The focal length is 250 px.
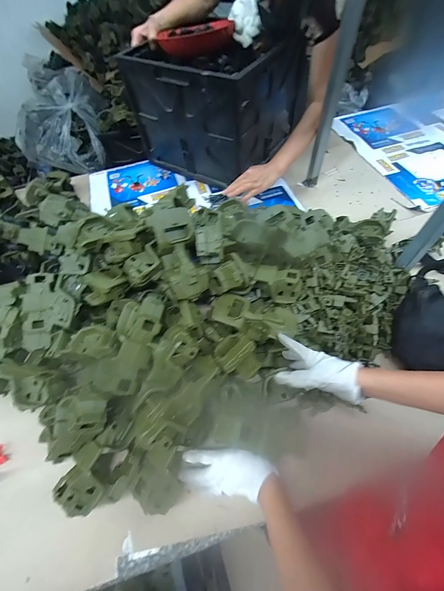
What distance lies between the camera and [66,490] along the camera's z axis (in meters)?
0.415

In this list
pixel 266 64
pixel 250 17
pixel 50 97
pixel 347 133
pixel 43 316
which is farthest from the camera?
pixel 50 97

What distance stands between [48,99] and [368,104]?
1.976 m

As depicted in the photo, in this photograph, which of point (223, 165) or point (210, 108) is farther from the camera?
point (223, 165)

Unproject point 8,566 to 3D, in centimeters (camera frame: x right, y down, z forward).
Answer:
(-35.8, 45.4, 42.3)

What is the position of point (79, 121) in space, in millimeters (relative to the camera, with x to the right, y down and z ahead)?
(-814, -996, 1446)

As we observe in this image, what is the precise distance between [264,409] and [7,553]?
508 millimetres

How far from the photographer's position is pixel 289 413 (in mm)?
499

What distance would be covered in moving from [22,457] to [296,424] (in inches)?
22.05

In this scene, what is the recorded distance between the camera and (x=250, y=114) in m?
0.728

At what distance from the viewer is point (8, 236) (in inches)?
25.35

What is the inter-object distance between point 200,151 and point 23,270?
24.85 inches

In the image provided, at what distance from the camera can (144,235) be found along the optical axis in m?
0.522

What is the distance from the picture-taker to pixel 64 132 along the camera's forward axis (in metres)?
1.420

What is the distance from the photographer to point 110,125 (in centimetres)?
122.8

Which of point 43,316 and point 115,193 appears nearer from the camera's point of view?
point 43,316

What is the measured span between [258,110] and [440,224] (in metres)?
0.587

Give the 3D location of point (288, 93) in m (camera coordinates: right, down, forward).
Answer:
(0.246, -0.748, 0.936)

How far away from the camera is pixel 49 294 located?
0.564 m

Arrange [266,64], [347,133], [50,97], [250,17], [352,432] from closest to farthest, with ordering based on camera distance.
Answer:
[352,432] < [266,64] < [250,17] < [347,133] < [50,97]

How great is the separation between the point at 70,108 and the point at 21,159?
0.816 m

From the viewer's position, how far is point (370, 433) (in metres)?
0.480
